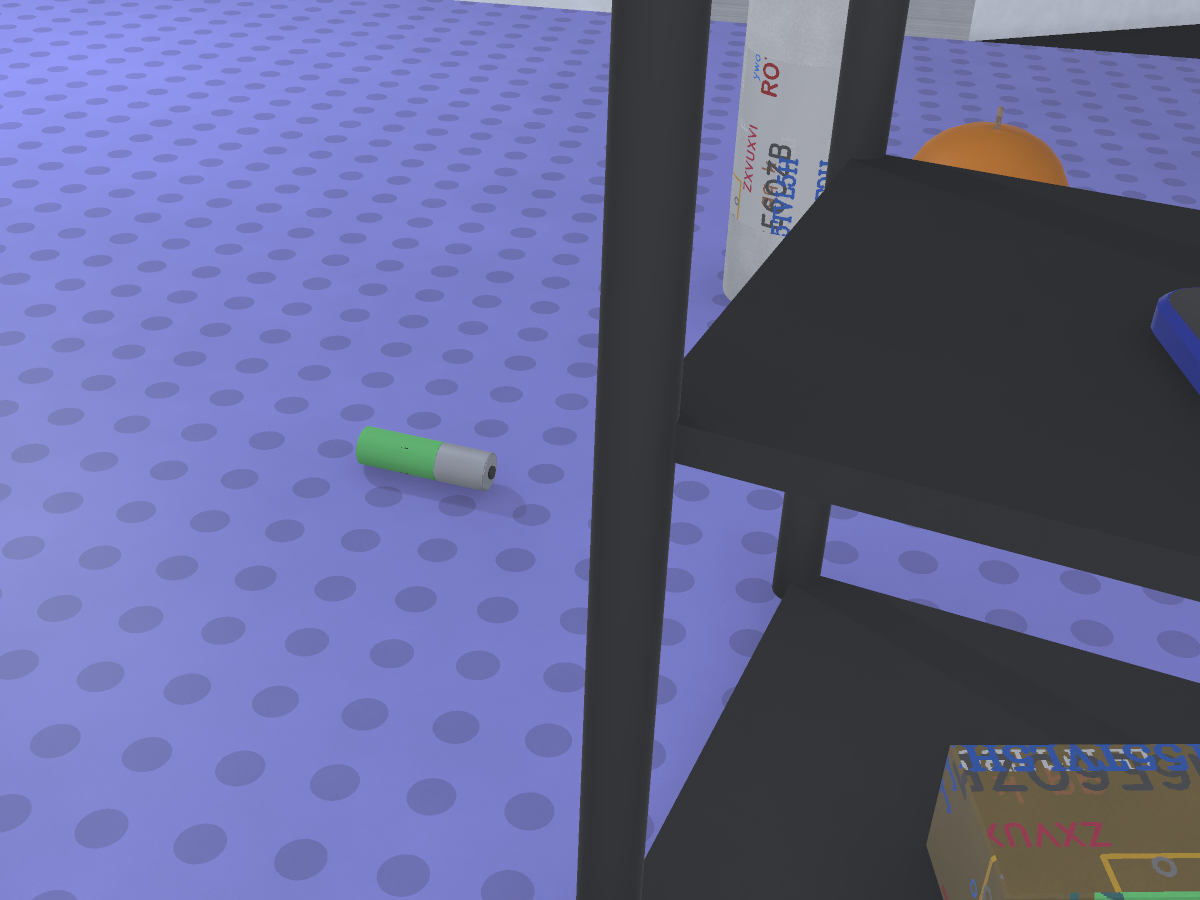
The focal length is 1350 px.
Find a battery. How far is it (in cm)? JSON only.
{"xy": [426, 458], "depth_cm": 48.4}
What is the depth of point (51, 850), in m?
0.344
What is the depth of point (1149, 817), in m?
0.307
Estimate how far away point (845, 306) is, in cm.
28.3
